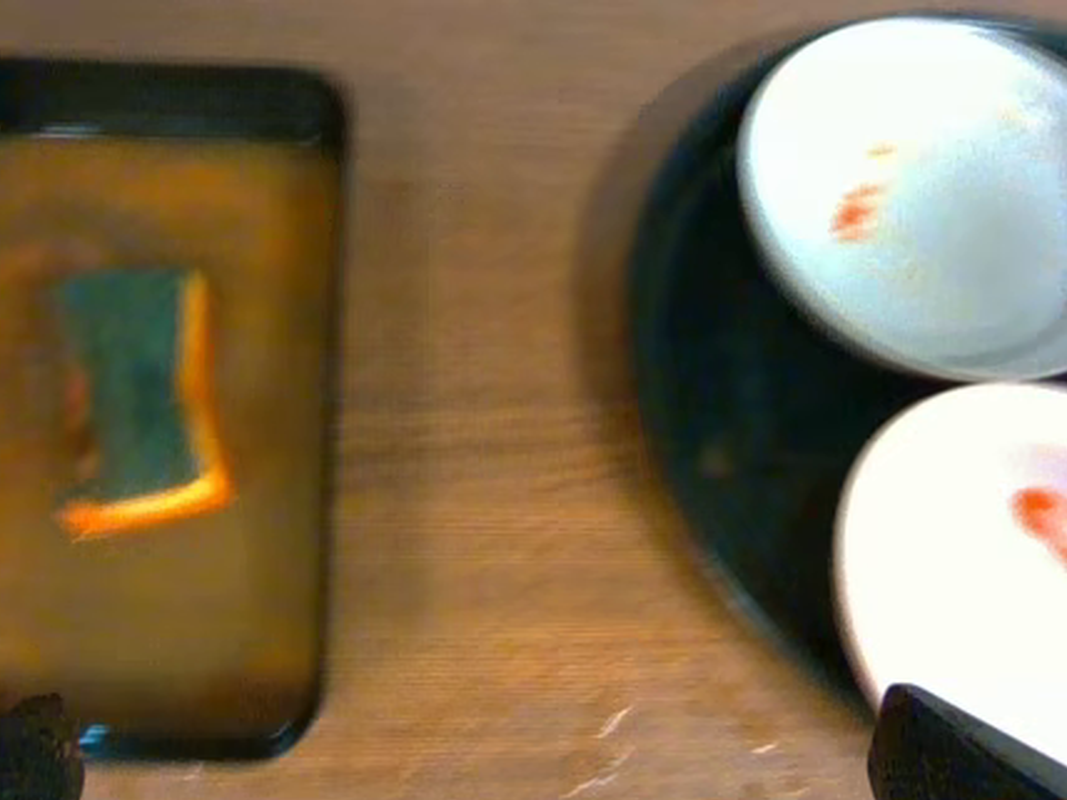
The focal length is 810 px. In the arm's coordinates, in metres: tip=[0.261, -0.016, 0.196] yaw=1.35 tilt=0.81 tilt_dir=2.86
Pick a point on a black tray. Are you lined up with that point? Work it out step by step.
Black tray: pixel (764, 407)
Where the gripper would land if lowered straight down: (437, 746)
Error right in the picture ≈ 0.132 m
Error up in the picture ≈ 0.134 m
Picture right, in the arm's axes = (cos(yaw), sin(yaw)) = (cos(1.35), sin(1.35)) = (0.219, 0.976)
Picture up, in the arm's axes = (-sin(yaw), cos(yaw)) = (-0.976, 0.219)
Move = error right · picture right + error up · picture up = 0.132 · (0.219, 0.976) + 0.134 · (-0.976, 0.219) = (-0.102, 0.158) m
Target = tip + move = (0.261, -0.016) + (-0.102, 0.158) = (0.159, 0.142) m
Length of the move = √((-0.102)² + 0.158²) = 0.188 m
Lined up (within 0.02 m)? 0.188 ≥ 0.02, so no
